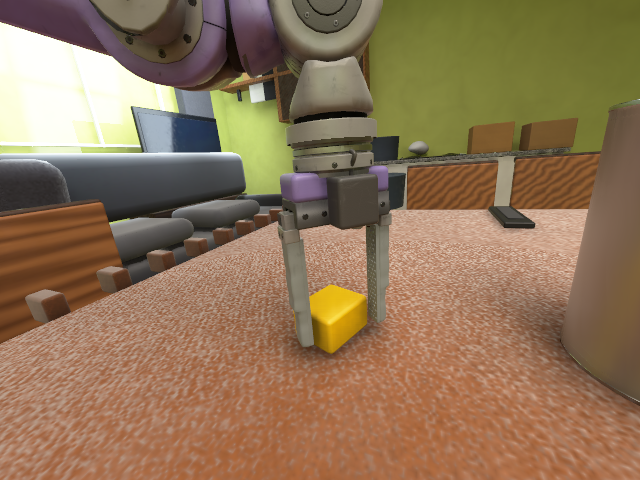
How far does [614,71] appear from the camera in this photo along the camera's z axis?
277.0cm

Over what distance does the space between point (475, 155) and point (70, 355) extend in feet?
10.787

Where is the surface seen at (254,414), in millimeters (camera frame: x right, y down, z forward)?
(-47, 125, 188)

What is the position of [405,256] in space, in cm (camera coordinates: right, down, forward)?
(14.8, 2.9, 45.4)

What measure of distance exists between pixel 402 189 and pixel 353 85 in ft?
7.926

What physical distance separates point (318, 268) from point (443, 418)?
282mm

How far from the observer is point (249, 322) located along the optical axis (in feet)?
0.982

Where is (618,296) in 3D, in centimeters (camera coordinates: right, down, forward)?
(19.8, 3.7, 17.3)

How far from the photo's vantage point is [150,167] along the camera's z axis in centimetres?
214.2

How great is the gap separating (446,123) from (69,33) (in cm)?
404.7

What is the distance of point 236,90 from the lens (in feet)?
14.075

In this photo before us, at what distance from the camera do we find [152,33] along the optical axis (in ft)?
0.450

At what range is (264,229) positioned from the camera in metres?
0.729

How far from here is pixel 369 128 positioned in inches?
7.09

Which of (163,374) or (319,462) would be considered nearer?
(319,462)

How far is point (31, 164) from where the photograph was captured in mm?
1396

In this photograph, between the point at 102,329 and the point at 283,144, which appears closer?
the point at 102,329

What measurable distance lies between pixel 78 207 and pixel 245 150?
434.4 cm

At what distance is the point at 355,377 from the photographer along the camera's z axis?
212 mm

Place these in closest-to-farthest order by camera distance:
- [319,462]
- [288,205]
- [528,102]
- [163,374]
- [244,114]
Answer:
[319,462], [288,205], [163,374], [528,102], [244,114]

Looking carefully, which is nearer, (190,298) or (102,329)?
(102,329)

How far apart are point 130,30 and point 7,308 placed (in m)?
0.891

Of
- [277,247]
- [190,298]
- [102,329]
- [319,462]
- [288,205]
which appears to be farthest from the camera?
[277,247]
